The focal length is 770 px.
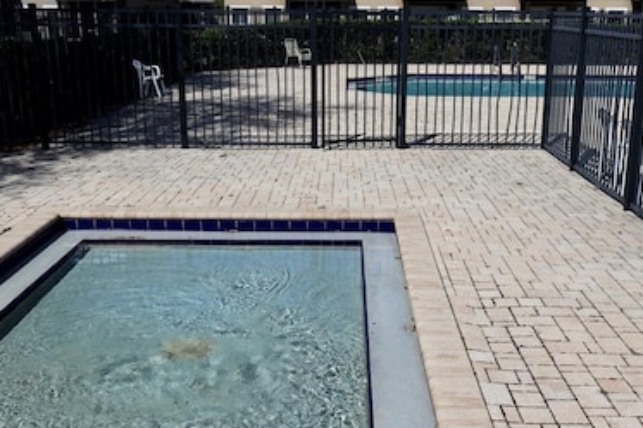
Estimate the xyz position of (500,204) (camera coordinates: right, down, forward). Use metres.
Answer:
(1.85, -0.10, 7.87)

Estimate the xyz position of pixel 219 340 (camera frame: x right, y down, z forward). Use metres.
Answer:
(-0.69, 0.87, 5.25)

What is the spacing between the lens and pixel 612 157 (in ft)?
26.5

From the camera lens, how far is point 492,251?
6.31 m

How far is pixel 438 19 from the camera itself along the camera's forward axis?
11.4m

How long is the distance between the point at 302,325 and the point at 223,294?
914 mm

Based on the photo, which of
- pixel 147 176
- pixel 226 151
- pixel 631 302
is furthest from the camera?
pixel 226 151

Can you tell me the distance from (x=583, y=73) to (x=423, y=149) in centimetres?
272

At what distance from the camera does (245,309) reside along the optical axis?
5.81 meters

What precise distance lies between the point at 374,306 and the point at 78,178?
5131mm

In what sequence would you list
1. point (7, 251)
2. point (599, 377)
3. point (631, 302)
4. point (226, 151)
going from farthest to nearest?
point (226, 151), point (7, 251), point (631, 302), point (599, 377)

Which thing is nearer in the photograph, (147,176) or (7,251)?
(7,251)

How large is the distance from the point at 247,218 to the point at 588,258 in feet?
10.3

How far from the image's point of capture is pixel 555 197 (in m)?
8.18

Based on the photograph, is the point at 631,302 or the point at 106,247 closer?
the point at 631,302

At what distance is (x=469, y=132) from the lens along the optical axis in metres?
12.4

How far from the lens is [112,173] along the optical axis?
957cm

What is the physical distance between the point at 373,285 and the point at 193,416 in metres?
2.07

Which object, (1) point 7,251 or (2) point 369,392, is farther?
(1) point 7,251

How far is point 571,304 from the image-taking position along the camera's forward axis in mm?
5140

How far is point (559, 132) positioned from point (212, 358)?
7.22m

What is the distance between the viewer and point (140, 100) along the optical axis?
16.5m

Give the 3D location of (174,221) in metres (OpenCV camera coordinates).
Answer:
(-1.41, 0.08, 7.45)
